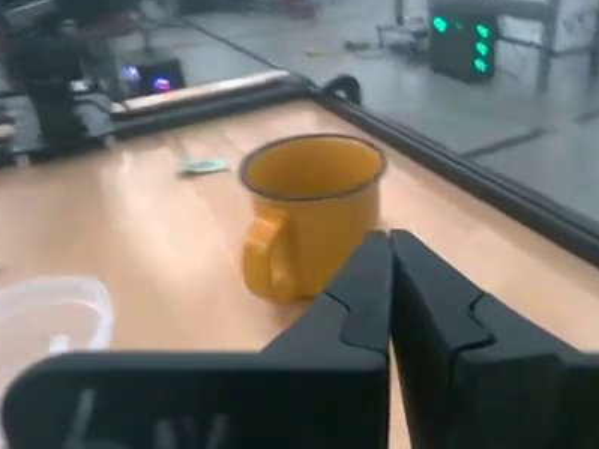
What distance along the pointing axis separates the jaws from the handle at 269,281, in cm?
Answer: 18.8 centimetres
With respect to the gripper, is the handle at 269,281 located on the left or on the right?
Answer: left
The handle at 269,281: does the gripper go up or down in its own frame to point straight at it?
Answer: down
